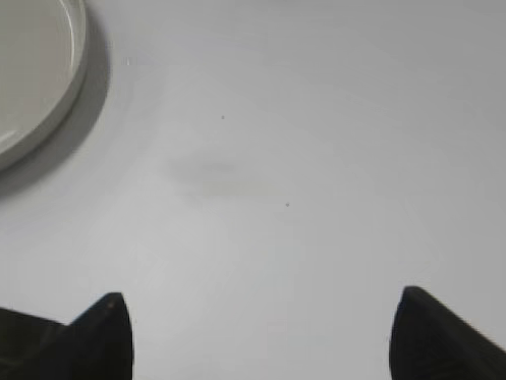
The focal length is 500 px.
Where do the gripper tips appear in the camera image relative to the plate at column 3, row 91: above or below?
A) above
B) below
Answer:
B
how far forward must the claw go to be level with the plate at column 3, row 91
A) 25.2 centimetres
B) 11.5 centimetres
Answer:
A
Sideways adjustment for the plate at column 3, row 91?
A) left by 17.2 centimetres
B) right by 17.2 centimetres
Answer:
A
